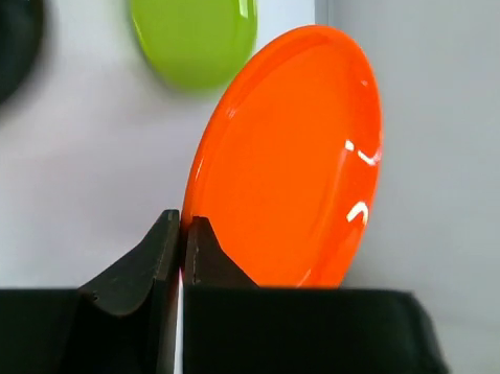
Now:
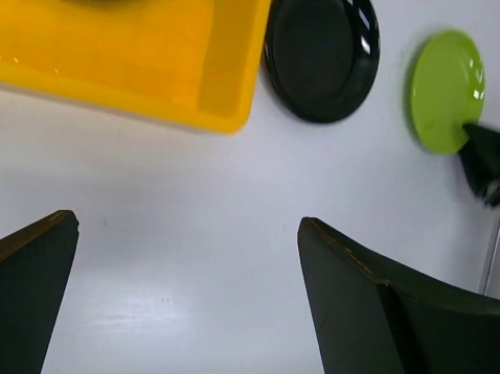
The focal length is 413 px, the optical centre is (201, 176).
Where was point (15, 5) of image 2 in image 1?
out of view
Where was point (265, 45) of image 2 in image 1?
out of view
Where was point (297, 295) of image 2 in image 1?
hidden
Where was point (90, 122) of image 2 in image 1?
out of view
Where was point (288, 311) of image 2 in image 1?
out of view
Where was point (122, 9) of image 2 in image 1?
out of view
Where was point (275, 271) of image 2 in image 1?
out of view
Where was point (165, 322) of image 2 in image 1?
out of view
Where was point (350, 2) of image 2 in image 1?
out of view
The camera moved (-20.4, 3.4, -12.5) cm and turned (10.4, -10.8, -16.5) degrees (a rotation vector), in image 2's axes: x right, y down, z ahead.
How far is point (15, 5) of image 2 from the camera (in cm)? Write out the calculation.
Same point in image 1: out of view, so can't triangulate
Estimated depth ≈ 27.1 cm
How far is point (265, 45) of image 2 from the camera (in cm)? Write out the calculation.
Same point in image 1: out of view, so can't triangulate
Estimated depth ≈ 35.9 cm
